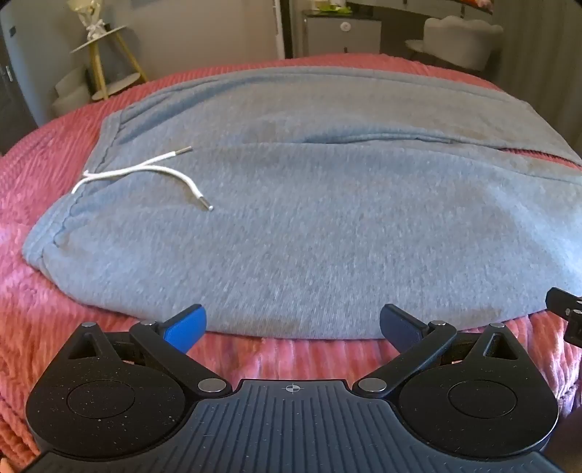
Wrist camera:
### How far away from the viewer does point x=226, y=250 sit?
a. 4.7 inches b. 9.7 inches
b

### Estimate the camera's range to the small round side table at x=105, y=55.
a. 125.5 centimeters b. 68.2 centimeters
a

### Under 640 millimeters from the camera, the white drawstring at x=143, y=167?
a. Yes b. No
a

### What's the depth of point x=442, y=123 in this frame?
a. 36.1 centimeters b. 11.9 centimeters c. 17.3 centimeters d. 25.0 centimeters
a

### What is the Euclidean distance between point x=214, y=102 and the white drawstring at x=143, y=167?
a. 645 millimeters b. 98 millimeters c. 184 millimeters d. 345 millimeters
c

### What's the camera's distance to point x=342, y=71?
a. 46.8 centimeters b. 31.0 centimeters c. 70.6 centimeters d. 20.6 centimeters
a

